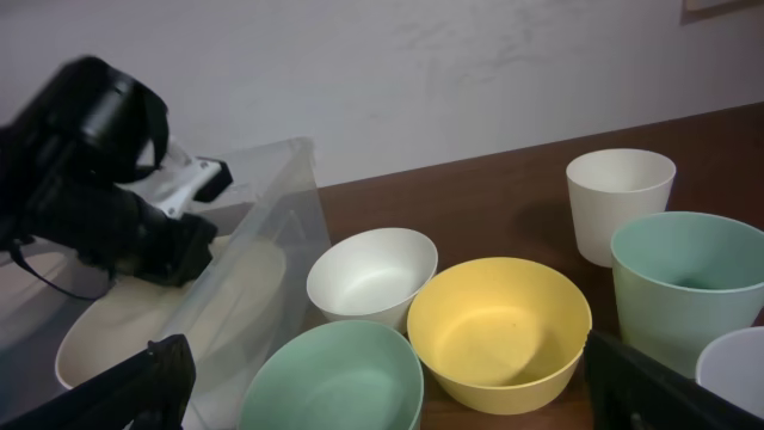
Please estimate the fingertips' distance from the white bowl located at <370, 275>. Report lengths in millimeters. Roughly 309 mm.
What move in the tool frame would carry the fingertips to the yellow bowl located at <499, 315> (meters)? Move the gripper 0.098 m right, 0.136 m down and 0.182 m forward.
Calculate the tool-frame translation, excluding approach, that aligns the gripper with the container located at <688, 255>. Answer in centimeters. The alignment correction needed for the container located at <688, 255> in the gripper's frame is 20.5 cm right and 6.0 cm down.
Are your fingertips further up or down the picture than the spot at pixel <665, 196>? The fingertips are further down in the picture.
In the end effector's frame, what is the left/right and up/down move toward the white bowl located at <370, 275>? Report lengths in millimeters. To line the gripper up with the white bowl located at <370, 275> in its own frame, it should move 10 mm left and 154 mm down.
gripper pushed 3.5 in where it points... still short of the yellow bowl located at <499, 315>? Yes.
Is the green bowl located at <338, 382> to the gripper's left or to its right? That's left.
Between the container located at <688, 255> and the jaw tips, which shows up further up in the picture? In the picture, the container located at <688, 255> appears further up.
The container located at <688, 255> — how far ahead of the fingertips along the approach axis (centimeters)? That'd be 15.1 cm.
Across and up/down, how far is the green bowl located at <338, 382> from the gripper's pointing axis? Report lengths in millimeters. To line the gripper up with the green bowl located at <338, 382> in its own frame, it should move 32 mm left and 170 mm down.
